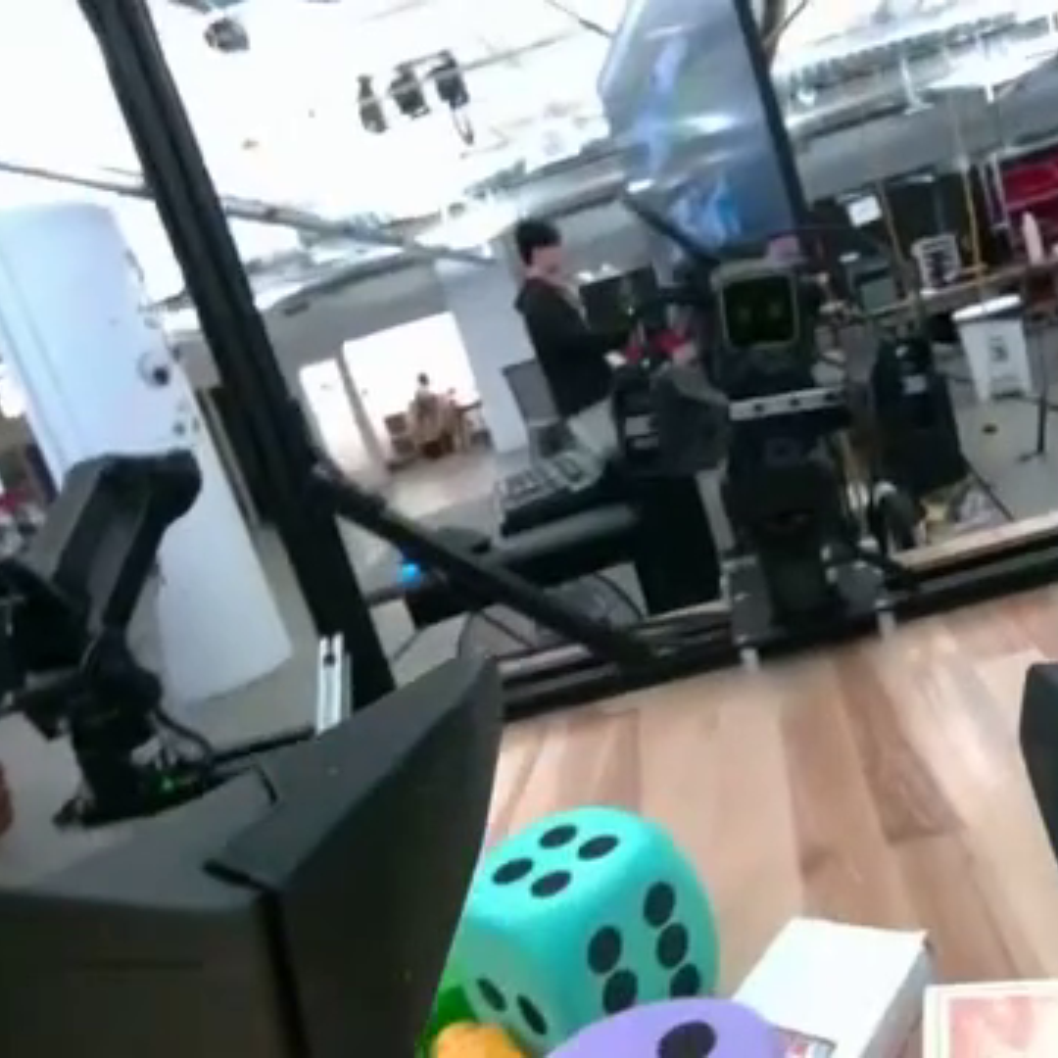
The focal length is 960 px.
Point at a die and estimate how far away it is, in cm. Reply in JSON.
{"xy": [586, 930], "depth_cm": 34.6}
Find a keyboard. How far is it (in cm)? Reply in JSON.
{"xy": [551, 489], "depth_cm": 127.0}
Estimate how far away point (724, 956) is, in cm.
42.1
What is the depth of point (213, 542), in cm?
384.8
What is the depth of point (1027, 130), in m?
4.579
